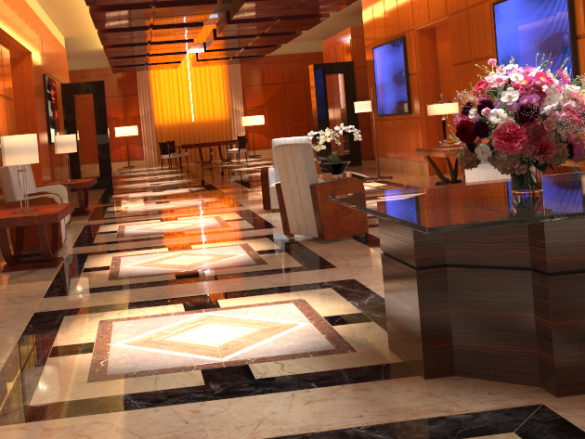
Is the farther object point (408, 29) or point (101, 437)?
point (408, 29)

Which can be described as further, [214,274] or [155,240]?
[155,240]

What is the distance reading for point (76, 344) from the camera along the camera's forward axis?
187 inches

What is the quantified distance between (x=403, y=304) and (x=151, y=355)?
1396mm

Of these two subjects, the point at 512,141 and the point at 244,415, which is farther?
the point at 512,141

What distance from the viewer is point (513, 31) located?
10.9 m

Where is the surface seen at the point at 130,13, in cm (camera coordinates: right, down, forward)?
(-279, -355, 1378)

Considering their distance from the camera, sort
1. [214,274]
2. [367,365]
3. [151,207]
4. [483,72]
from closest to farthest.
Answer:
1. [367,365]
2. [214,274]
3. [483,72]
4. [151,207]

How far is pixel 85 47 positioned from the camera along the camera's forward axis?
26.2 meters

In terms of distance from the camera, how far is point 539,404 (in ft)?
11.1

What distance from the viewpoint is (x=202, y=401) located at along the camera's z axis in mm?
3639

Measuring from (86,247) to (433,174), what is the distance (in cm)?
788

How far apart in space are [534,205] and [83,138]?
27724 millimetres

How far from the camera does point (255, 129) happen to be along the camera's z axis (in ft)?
101

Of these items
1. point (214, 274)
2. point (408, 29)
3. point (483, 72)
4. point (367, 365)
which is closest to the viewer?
point (367, 365)

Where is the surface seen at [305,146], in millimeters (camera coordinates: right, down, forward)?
(126, -693, 7769)

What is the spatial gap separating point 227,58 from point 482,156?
72.2ft

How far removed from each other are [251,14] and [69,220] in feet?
20.3

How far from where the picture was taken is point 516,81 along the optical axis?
3811 millimetres

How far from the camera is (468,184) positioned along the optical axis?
4707mm

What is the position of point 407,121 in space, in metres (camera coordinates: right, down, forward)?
(2.17, -1.87, 15.73)

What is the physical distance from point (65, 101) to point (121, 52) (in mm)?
2510

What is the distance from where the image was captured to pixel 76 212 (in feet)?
41.9
